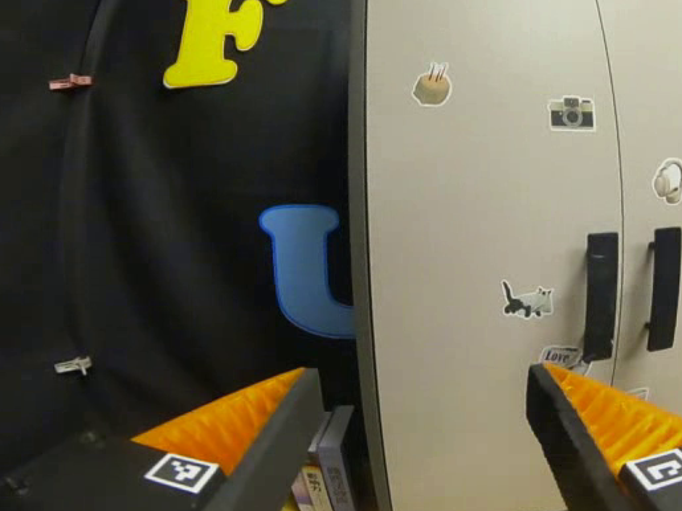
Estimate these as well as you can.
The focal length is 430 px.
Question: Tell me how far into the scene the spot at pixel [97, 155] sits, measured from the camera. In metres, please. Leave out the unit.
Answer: 0.837

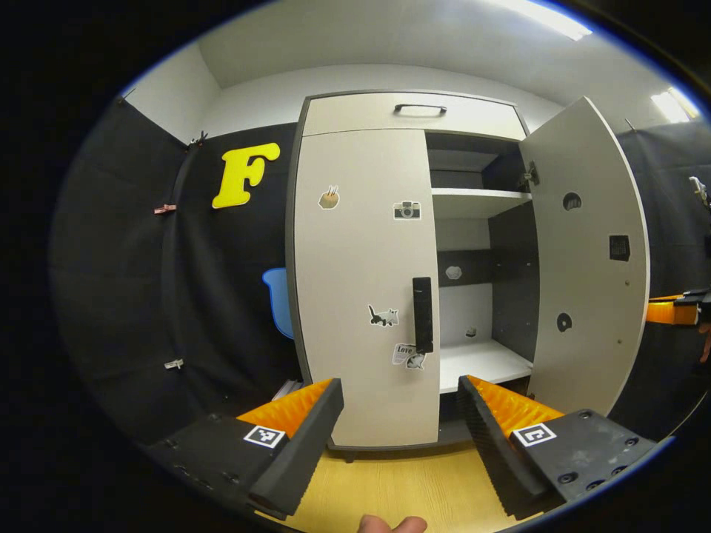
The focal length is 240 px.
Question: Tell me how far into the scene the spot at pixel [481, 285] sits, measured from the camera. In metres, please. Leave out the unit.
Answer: 0.675

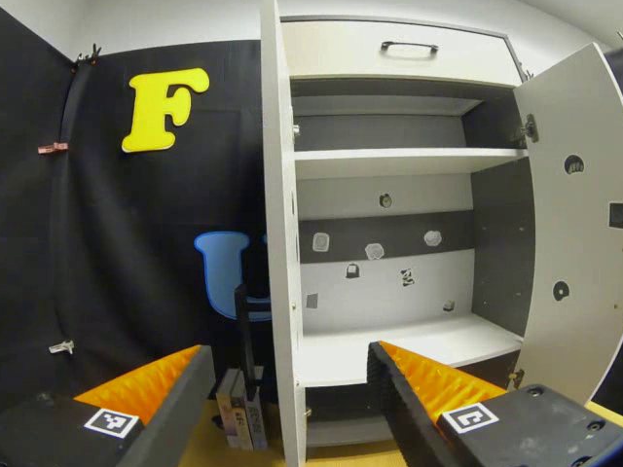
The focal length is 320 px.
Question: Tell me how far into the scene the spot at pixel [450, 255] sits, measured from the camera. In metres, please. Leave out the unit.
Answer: 0.772

